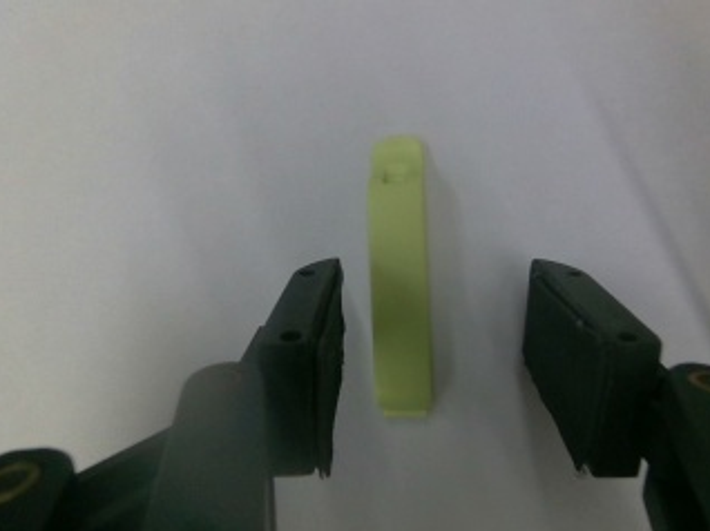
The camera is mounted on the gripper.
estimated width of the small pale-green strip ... 1.3 centimetres
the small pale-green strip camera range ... 11.1 centimetres
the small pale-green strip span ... 6.8 centimetres
